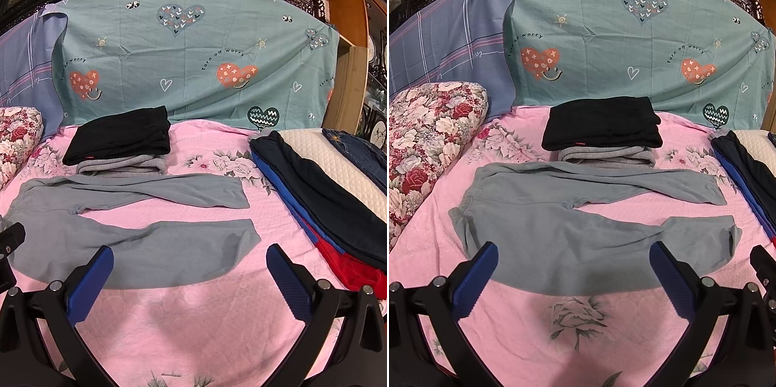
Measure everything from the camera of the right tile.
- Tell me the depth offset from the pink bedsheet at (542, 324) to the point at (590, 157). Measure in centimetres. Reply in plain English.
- 22.1 cm more distance.
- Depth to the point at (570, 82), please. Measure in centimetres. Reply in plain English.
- Roughly 60.5 cm.
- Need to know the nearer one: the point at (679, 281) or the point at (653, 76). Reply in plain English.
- The point at (679, 281) is closer to the camera.
